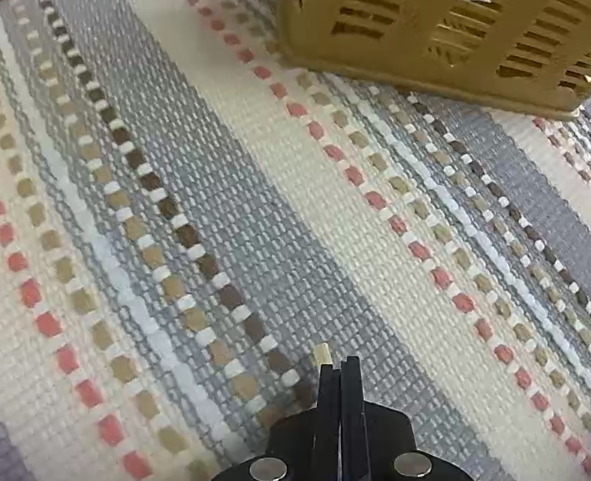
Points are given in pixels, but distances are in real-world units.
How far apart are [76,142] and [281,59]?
3.89 inches

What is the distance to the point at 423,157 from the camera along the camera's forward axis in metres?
0.195

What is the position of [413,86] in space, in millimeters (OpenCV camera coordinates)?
(56, -76, 212)

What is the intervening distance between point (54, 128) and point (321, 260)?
118 millimetres

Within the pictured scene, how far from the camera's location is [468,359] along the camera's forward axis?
0.157 metres

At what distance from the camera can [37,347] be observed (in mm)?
128

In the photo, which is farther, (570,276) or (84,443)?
(570,276)

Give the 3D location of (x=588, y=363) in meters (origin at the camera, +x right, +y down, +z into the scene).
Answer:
(0.127, 0.053, 0.167)

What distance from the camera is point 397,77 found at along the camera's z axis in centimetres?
20.9

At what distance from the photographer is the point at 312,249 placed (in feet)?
0.537

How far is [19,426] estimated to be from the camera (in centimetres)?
11.6

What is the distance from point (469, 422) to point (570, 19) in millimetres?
183

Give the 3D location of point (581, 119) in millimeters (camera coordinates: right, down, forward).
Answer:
(178, -80, 244)

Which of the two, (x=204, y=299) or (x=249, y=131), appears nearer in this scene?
(x=204, y=299)

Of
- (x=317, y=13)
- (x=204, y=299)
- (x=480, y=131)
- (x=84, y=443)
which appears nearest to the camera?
(x=84, y=443)

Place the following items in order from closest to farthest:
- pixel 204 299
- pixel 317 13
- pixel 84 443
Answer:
1. pixel 84 443
2. pixel 204 299
3. pixel 317 13

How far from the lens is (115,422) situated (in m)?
0.124

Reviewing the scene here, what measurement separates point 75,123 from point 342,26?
0.119 m

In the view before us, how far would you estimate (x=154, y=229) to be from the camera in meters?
0.154

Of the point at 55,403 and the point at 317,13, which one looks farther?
the point at 317,13

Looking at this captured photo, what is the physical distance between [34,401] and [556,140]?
0.272 m

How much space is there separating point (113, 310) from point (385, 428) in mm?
93

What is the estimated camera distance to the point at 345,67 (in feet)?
0.671
